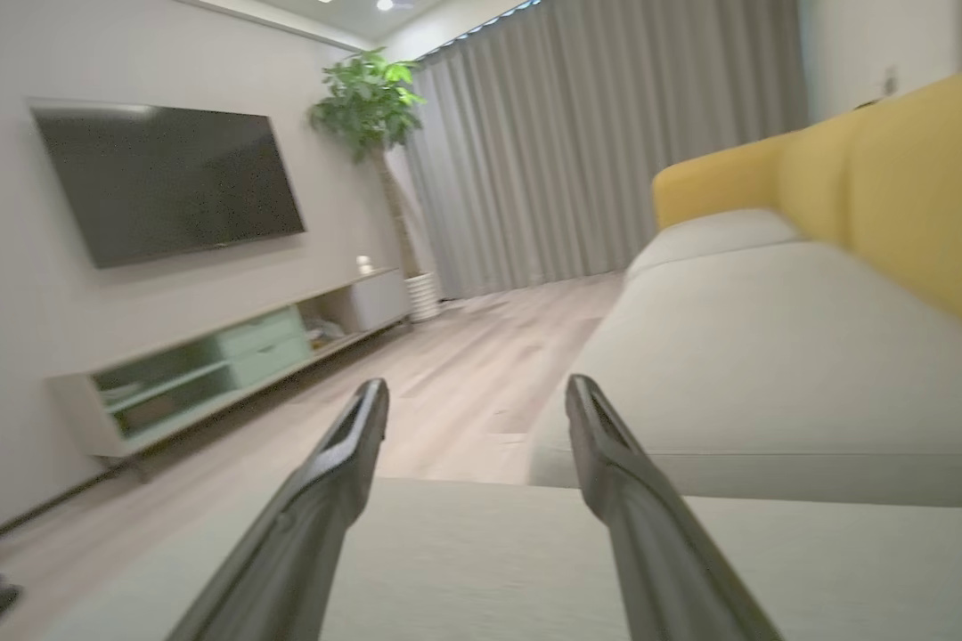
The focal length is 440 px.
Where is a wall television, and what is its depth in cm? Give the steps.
Location: (168, 179)
Edges: (63, 189), (278, 149)
Size in the image = √((278 - 63)² + (189 - 149)²) = 219 px
Actual size ≈ 114.3 cm
Depth = focal length × actual size / size in the image = 440 × 114.3 / 219 = 229.6 cm
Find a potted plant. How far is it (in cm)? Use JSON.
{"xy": [368, 98], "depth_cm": 291.5}
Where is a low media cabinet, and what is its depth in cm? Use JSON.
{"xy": [238, 364], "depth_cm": 206.4}
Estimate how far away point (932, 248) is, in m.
0.699
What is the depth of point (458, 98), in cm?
353.7
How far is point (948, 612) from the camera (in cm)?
20.7
